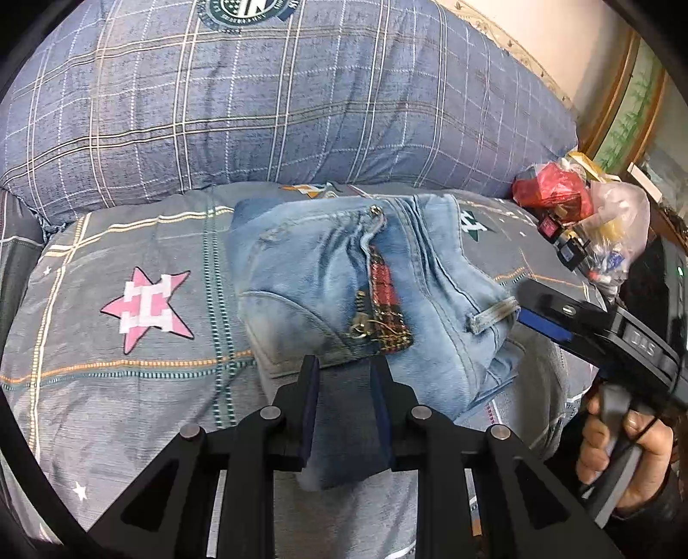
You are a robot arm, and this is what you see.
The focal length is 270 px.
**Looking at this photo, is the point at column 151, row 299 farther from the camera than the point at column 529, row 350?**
No

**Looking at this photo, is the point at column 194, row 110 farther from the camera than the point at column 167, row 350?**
Yes

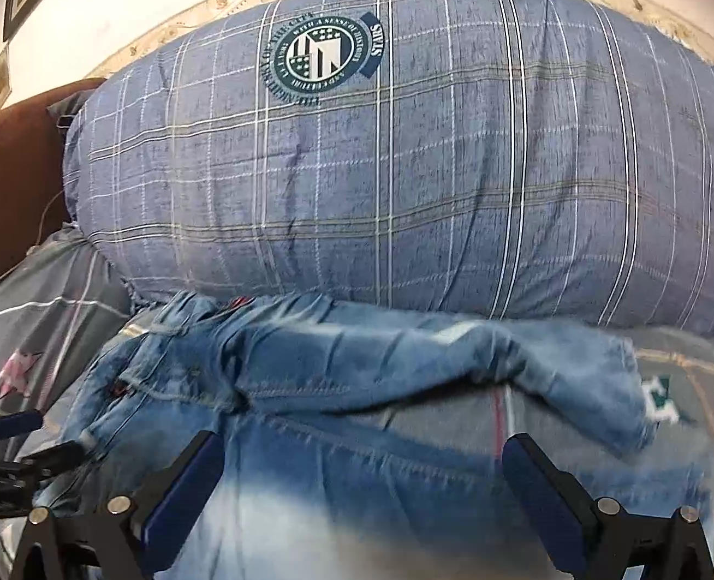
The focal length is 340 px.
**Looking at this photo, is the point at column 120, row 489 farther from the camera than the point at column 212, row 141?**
No

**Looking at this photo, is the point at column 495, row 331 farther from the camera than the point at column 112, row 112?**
No

